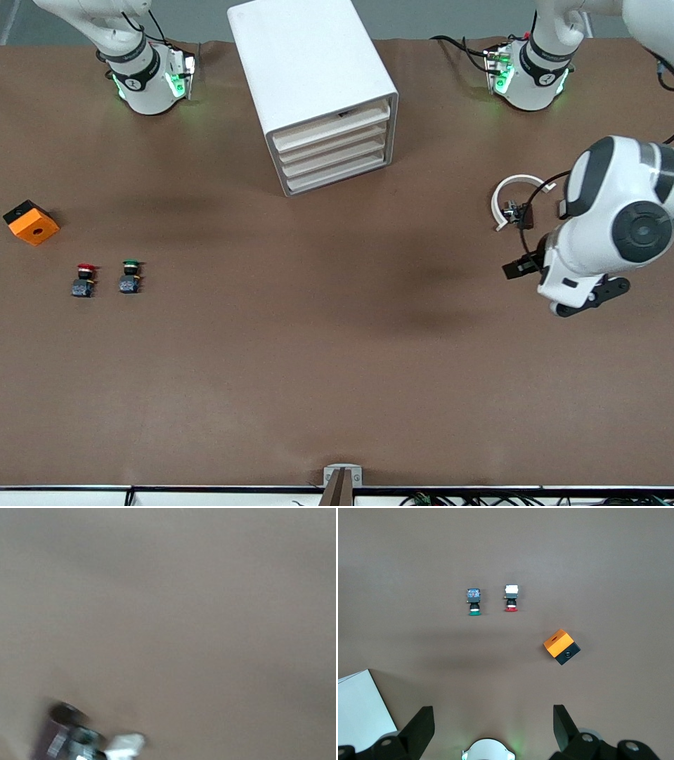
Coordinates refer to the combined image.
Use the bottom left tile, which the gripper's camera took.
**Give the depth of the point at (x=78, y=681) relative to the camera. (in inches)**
Around 15.8 inches

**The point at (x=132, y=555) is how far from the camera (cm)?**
Around 34.7 centimeters

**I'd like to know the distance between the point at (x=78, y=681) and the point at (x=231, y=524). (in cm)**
Around 19.7 centimeters

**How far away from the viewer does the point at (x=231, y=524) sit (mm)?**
Around 320 millimeters

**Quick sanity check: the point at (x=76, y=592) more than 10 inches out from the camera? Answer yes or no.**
Yes

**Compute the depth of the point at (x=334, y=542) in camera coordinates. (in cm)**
Around 30.8 centimeters

